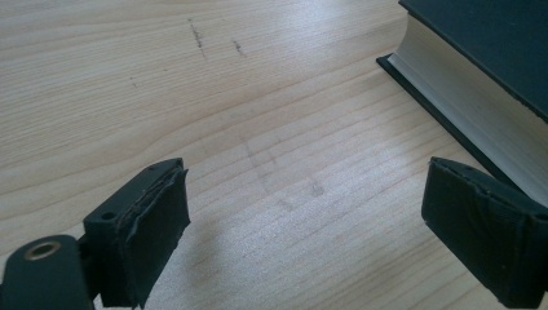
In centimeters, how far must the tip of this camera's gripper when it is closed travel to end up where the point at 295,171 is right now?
1.9

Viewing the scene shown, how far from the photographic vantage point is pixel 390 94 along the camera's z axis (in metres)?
0.16

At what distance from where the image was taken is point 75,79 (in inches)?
6.16

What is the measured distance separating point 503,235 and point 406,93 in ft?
0.37

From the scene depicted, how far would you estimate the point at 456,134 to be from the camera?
0.14 metres

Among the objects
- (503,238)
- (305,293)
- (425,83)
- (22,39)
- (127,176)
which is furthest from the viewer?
(22,39)

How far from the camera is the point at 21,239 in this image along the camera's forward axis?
0.12 metres

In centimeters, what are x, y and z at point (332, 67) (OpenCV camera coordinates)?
(3.5, -5.2, 16.6)

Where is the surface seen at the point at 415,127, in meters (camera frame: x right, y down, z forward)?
(0.074, -0.015, 0.147)

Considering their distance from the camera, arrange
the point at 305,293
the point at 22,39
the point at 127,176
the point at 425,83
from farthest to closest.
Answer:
the point at 22,39 → the point at 425,83 → the point at 127,176 → the point at 305,293

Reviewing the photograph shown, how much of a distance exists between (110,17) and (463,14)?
0.20 meters

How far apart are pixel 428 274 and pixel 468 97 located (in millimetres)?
85

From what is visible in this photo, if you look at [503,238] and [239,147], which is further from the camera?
[239,147]

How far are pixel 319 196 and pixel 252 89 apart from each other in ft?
0.23

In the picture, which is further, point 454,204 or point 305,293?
point 305,293

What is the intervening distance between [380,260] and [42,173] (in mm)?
156

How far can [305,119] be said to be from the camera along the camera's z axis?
14.7 cm

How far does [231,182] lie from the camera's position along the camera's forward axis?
129 mm

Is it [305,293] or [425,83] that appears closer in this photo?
[305,293]

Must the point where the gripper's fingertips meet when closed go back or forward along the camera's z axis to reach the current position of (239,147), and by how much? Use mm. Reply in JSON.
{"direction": "forward", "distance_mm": 25}

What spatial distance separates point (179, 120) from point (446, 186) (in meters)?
0.12

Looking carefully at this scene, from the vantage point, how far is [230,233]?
118 millimetres

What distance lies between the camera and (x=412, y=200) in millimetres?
127

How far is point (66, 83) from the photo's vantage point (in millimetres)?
155

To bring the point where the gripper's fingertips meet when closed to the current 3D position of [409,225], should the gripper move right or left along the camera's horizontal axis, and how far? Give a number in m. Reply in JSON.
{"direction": "right", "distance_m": 0.049}

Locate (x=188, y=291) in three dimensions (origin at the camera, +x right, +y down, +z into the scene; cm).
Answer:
(-3.3, 5.2, 10.7)

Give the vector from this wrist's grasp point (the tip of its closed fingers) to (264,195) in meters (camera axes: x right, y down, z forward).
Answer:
(-0.014, 0.011, 0.013)
